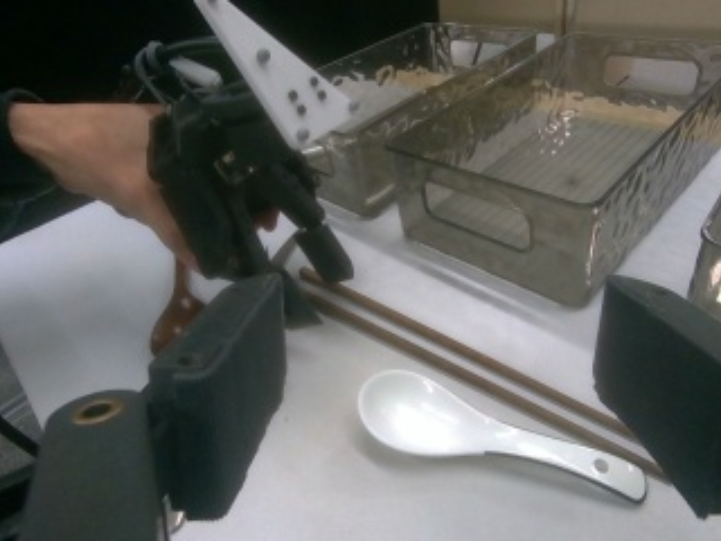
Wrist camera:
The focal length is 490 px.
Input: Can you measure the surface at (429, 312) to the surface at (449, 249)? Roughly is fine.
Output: 55 millimeters
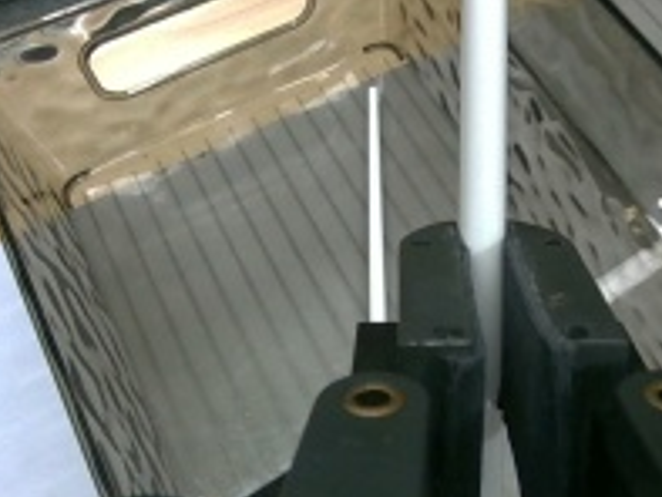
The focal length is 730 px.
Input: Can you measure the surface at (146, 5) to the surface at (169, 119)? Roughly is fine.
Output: 58 millimeters
